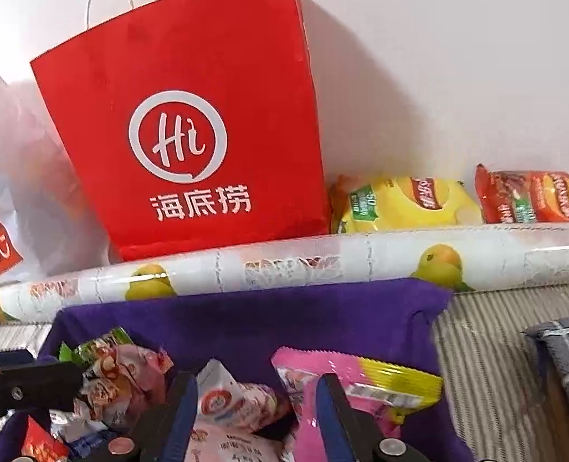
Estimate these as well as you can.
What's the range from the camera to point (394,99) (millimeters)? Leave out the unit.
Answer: 344
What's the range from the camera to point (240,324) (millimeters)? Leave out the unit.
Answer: 269
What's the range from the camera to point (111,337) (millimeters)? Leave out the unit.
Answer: 252
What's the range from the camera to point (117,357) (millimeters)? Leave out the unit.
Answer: 193
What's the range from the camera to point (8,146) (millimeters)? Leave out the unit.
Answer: 253
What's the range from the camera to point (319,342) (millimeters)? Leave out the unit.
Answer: 252
